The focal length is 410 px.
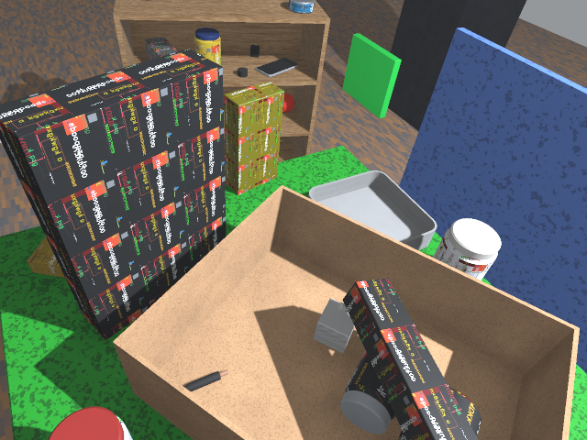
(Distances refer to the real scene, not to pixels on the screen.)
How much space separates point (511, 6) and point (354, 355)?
2.462m

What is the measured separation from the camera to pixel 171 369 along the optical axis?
499 mm

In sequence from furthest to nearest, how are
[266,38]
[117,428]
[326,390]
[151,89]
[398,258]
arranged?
[266,38], [398,258], [326,390], [151,89], [117,428]

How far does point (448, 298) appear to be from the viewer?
533 mm

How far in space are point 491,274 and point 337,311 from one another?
1.937 feet

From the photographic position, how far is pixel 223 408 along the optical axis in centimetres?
47.3

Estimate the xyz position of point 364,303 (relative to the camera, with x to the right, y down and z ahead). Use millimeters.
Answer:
(78, 92, 449)

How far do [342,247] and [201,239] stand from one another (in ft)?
0.652

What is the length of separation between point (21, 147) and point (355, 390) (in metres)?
0.394

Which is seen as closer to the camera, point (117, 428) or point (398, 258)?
point (117, 428)

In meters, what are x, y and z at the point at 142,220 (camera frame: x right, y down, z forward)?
(-0.168, 0.001, 0.457)

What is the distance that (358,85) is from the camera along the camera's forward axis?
274.7cm

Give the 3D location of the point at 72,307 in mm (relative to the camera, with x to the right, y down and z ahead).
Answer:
(-295, 117, 548)

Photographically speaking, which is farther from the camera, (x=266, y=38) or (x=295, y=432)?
(x=266, y=38)

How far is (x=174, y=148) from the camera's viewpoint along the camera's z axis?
43.8 cm

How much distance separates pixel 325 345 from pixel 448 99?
0.652m

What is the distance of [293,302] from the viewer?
586 millimetres

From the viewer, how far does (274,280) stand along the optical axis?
611 mm

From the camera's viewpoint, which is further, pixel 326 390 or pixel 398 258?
pixel 398 258

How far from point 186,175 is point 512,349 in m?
0.462

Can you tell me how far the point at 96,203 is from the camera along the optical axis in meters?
0.397

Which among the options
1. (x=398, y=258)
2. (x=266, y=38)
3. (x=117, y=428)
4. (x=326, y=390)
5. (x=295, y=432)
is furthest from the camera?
(x=266, y=38)

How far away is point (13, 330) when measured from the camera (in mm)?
517
